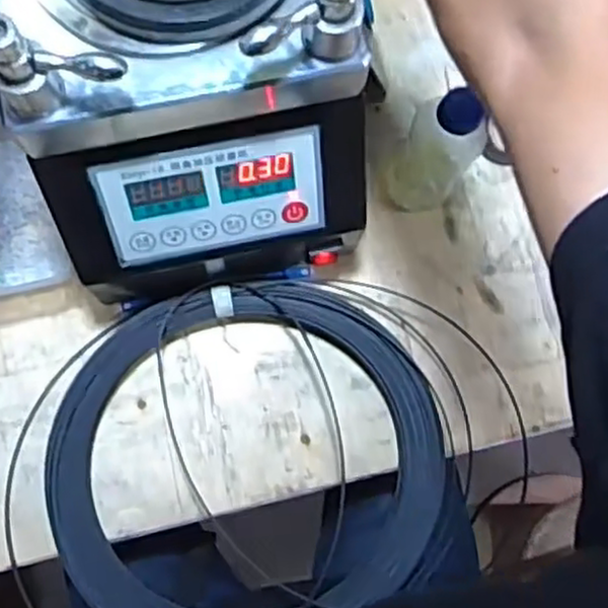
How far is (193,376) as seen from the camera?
0.63m

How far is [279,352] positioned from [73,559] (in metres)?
0.24

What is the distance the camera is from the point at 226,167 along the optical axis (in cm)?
49.5

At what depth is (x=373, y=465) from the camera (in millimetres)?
624

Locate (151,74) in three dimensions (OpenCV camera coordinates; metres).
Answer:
(-0.089, -0.133, 0.428)

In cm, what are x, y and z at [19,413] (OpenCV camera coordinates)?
(-24.4, 9.4, 62.1)

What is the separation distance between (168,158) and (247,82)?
0.268 ft

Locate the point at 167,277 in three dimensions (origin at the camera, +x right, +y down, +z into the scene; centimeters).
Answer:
(-11.5, -2.3, 61.6)

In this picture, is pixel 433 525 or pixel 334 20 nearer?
pixel 334 20

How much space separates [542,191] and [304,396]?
38.8 centimetres

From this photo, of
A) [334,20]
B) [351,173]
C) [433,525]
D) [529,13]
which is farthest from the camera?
[433,525]

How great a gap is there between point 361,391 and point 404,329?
0.219 ft

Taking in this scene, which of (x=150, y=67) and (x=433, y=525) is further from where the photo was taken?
(x=433, y=525)

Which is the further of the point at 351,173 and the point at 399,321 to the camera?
the point at 399,321

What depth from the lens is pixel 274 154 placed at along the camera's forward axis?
495 millimetres

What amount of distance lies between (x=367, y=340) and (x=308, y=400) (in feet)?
0.26

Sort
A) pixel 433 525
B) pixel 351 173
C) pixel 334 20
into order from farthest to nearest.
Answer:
pixel 433 525 → pixel 351 173 → pixel 334 20

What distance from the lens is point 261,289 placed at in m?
0.60

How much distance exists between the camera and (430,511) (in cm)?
59.0

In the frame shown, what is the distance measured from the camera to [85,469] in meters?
0.60

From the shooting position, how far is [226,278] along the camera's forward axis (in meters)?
0.62

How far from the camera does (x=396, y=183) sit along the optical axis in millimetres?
661

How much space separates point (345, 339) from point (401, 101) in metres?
0.23
